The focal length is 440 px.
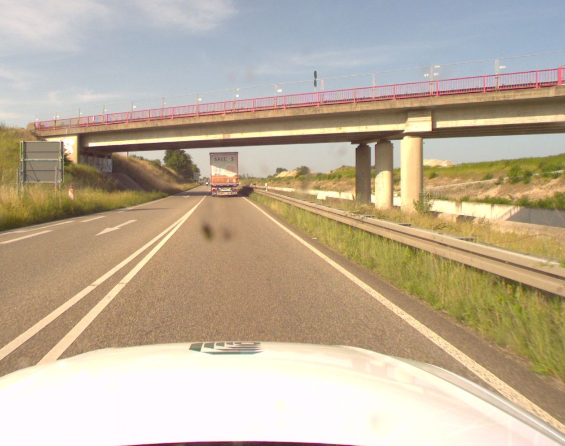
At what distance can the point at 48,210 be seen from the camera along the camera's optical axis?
17250 mm

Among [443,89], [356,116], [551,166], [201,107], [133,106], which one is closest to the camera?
[443,89]

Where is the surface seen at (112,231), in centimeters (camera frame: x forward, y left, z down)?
(1297, 529, 28)

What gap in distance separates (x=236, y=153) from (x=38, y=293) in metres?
33.3

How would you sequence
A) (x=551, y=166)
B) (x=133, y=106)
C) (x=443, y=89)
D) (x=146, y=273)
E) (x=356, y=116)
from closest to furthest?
(x=146, y=273) < (x=443, y=89) < (x=356, y=116) < (x=133, y=106) < (x=551, y=166)

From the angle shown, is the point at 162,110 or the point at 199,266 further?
the point at 162,110

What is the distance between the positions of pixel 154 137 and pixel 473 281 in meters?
35.5

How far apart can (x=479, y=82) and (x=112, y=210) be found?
2276cm

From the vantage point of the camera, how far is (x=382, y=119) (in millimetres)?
30130

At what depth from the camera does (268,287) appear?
6.28 meters

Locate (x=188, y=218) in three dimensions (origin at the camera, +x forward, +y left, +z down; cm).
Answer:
(1744, 390, -15)

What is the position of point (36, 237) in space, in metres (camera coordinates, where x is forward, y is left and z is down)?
(11.57, 6.99, 0.44)

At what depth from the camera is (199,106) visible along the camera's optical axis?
34.0m

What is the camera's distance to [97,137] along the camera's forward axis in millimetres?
39796

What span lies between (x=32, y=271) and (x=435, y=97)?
26.0 m

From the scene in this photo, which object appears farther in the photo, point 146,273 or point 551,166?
point 551,166

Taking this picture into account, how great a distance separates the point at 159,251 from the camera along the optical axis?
932 cm

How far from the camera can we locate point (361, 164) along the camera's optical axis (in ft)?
130

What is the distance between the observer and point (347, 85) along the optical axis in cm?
2993

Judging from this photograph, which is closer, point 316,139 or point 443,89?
point 443,89

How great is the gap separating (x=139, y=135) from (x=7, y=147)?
11.9m

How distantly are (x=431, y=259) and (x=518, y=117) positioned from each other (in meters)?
24.1

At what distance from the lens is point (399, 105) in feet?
93.1
